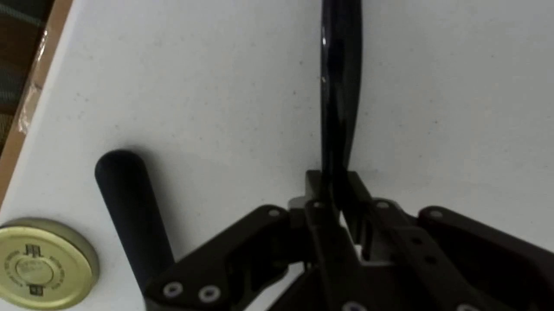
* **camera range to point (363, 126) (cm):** 17.1
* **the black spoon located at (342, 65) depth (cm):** 14.6
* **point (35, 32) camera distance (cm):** 20.1
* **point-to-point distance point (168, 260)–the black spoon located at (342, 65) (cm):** 14.0
